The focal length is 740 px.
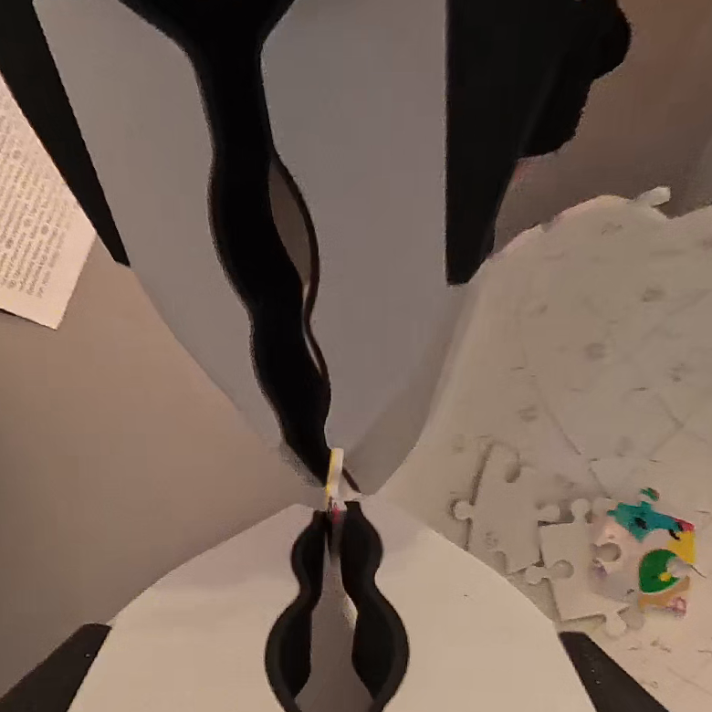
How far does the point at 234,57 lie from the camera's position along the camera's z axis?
0.403ft

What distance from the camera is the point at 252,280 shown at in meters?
0.133

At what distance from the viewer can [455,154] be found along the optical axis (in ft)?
0.351

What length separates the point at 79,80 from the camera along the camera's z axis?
0.415 ft

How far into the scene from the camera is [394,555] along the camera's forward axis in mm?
106

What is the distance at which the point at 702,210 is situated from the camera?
0.161 m

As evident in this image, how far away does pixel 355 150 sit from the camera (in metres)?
0.112
